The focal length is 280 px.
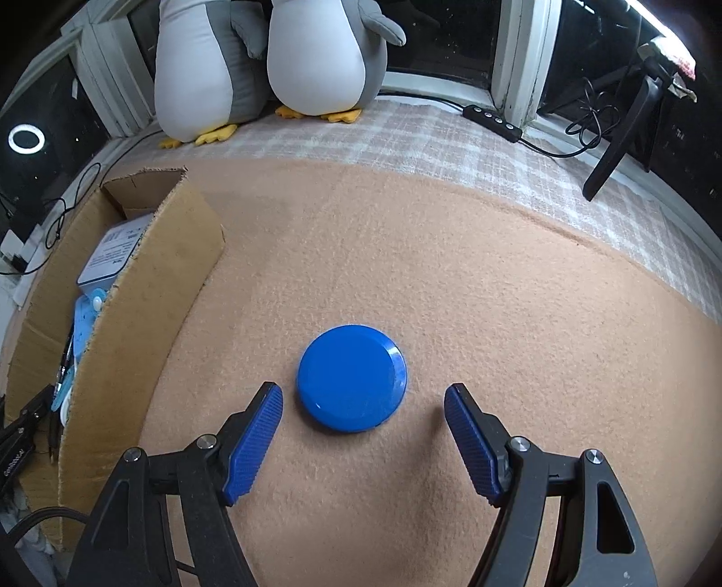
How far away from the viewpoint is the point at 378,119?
23.7cm

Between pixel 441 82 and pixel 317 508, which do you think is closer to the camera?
pixel 317 508

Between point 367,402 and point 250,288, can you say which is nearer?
point 367,402

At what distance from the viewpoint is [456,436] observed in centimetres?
9.6

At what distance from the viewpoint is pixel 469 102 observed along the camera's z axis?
23.8cm

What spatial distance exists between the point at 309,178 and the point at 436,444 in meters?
0.199

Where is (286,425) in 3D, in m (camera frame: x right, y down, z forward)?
(-0.037, 0.055, 0.125)

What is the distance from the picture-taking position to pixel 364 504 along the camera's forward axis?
0.107 metres

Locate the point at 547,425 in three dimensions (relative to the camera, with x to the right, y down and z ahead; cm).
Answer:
(9.6, 5.8, 11.3)

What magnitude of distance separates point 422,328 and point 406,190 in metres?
0.104

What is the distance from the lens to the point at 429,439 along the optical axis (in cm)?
11.8

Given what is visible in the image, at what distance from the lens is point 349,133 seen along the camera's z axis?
0.226 meters

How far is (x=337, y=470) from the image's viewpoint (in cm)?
11.5

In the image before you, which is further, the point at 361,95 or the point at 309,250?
the point at 361,95

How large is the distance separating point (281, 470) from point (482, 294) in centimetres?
14.1

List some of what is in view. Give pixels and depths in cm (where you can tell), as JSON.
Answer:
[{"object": "tripod leg", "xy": [618, 145]}, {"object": "round blue disc", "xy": [352, 377], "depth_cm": 11.8}, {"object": "cable switch", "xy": [492, 122]}]

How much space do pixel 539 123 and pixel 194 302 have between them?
38.5 cm

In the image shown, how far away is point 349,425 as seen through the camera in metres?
0.111
